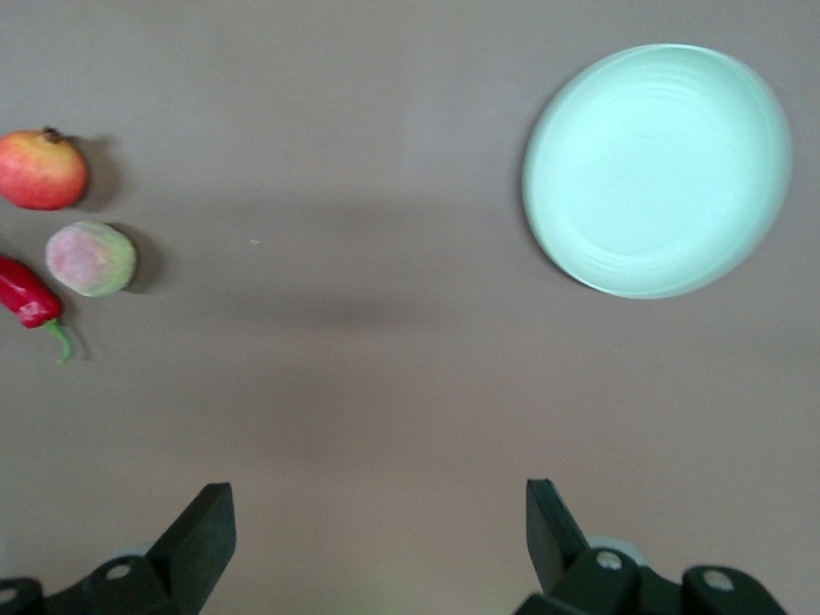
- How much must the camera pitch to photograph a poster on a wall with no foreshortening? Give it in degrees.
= 73
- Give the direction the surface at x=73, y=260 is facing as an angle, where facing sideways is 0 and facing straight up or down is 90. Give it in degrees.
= 78
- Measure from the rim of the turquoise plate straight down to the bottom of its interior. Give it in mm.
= 16
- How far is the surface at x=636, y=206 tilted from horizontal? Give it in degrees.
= 2
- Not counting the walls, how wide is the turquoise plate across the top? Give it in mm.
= 215
